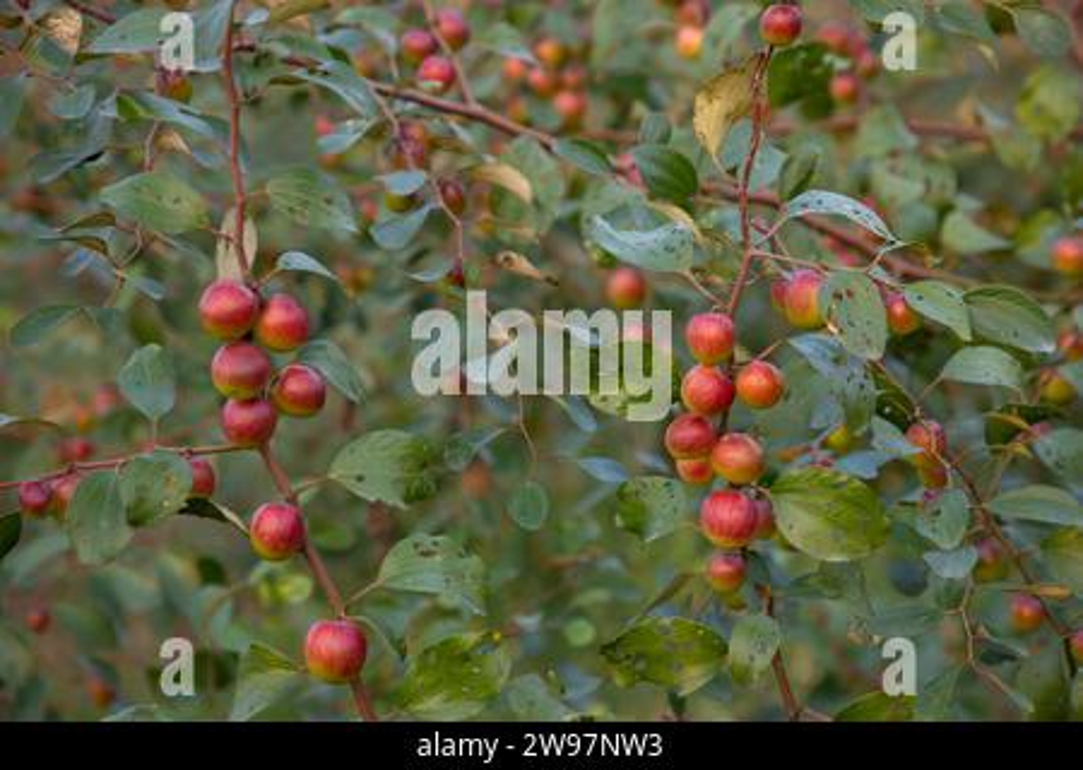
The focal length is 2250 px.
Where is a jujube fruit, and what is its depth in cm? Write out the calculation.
Position in the image: (335, 650)
Edges: (335, 622), (338, 682)
Size in the image = √((338 − 335)² + (682 − 622)²) = 60 px
Real size ≈ 2.5 cm
Depth = focal length × real size / size in the image = 2250 × 2.5 / 60 = 93.8 cm
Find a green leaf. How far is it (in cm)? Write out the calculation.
Position in the image: (667, 655)
Edges: (602, 655), (725, 653)
Size in the image = √((725 − 602)² + (655 − 653)²) = 123 px
Real size ≈ 5.2 cm
Depth = focal length × real size / size in the image = 2250 × 5.2 / 123 = 95.1 cm
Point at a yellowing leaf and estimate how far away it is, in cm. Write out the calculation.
Position in the image: (723, 104)
Edges: (701, 143), (747, 61)
Size in the image = √((747 − 701)² + (143 − 61)²) = 94 px
Real size ≈ 3.8 cm
Depth = focal length × real size / size in the image = 2250 × 3.8 / 94 = 91.0 cm
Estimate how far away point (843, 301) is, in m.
0.88
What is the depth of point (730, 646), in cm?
94.8
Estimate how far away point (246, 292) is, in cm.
91.2
